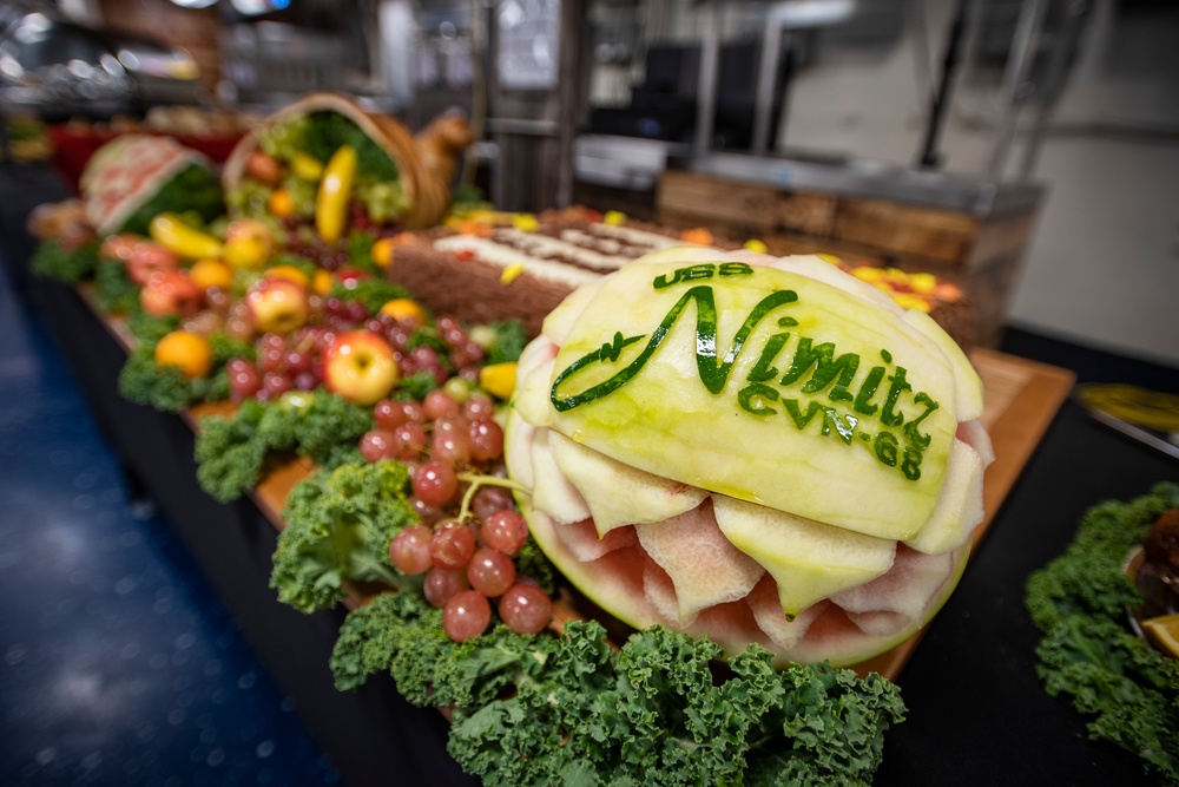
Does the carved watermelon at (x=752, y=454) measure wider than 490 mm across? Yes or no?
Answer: No.
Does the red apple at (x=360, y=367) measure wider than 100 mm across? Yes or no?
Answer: No.
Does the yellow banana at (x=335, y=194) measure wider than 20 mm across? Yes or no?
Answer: Yes.
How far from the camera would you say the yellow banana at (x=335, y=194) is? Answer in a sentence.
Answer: I'd say 1024 mm.
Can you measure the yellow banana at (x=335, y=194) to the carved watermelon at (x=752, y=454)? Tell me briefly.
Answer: roughly 841 mm
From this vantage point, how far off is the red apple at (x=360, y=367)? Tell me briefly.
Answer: 667 mm.
